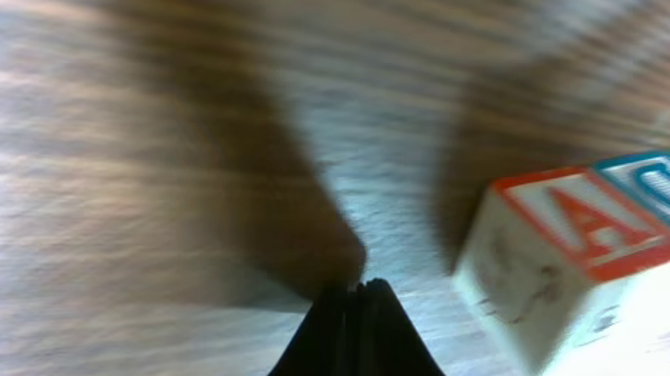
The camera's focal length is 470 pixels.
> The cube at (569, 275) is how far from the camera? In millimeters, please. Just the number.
79
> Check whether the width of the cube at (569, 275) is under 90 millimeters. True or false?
true
